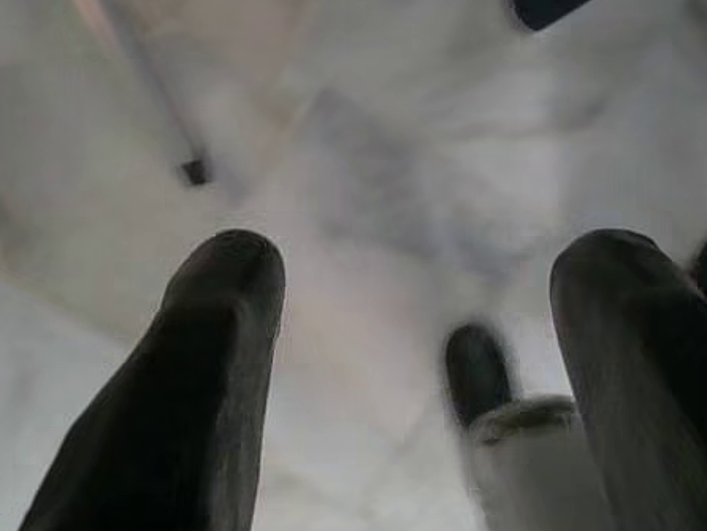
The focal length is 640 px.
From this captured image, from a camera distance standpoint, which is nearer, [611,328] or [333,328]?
[611,328]

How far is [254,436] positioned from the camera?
8.7 centimetres

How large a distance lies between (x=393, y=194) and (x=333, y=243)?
0.07 m

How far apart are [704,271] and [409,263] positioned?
0.923 ft

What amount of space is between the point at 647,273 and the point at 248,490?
5.9 centimetres

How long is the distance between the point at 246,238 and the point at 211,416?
1.66 inches

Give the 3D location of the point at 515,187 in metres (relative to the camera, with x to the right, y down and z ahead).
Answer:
(0.156, -0.074, 0.605)

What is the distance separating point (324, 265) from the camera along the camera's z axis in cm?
62.0

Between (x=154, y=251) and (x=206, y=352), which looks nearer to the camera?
(x=206, y=352)

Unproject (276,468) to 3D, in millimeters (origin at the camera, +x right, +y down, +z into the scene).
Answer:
(-76, 202, 643)

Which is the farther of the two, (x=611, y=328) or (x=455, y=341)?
(x=455, y=341)

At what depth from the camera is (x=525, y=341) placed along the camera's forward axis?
24.51 inches

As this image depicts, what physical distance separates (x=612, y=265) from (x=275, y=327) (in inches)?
2.11

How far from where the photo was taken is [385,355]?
62.8 centimetres

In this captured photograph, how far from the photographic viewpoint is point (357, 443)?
638 millimetres

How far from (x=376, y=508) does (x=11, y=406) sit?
15.00 inches

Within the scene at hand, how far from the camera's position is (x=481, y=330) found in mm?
618

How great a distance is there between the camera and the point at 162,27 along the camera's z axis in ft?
1.94

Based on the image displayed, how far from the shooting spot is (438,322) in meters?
0.62

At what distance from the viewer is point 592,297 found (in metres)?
0.09

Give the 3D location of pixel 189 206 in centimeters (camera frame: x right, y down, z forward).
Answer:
(-15.8, -5.6, 61.6)
